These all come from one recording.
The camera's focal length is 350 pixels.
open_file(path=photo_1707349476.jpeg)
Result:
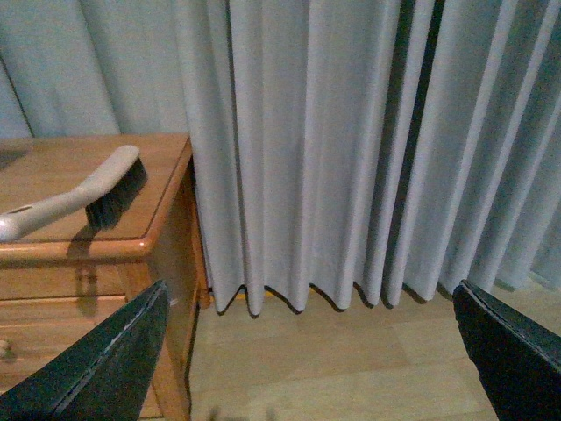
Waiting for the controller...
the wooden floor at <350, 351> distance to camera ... 84.2 cm.
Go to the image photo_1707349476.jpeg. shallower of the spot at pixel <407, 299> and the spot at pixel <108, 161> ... The spot at pixel <108, 161>.
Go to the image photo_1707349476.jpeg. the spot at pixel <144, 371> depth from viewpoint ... 8.6 cm.
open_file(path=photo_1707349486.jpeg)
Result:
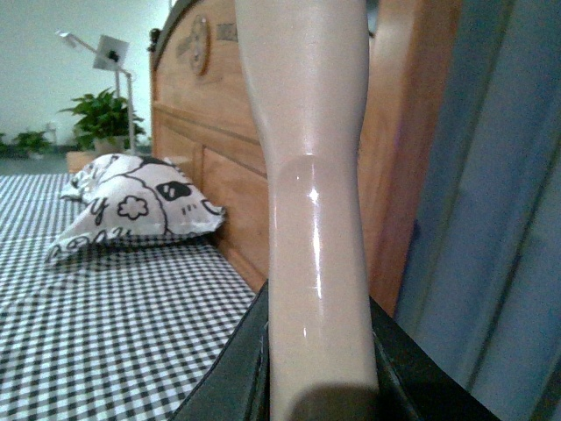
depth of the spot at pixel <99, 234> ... 76.4 cm.
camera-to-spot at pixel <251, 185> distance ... 73.2 cm.
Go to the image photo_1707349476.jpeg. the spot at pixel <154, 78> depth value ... 70.1 cm.
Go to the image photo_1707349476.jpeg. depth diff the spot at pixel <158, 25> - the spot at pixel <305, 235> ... -17.8 cm.
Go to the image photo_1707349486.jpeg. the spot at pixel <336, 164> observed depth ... 9.0 cm.
